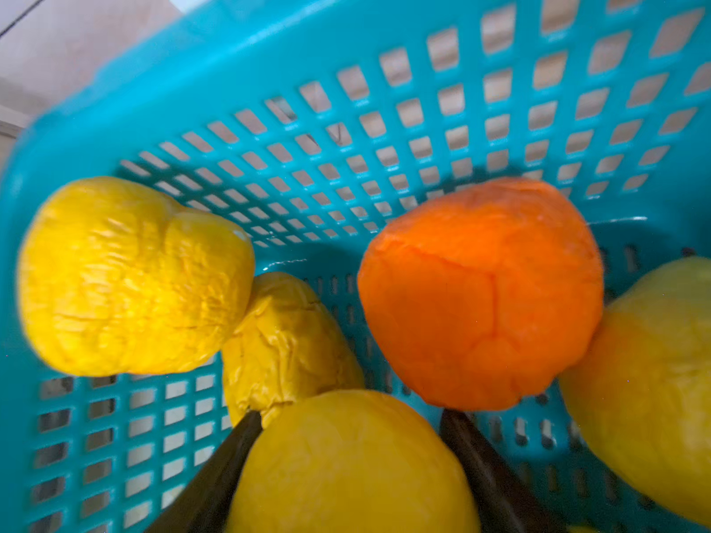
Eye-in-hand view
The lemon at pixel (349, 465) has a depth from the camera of 6.4 centimeters.
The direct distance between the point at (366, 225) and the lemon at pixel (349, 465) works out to 9.1 centimeters.
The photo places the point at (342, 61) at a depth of 6.5 centimeters.
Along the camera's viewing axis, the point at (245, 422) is 8.7 centimeters out.
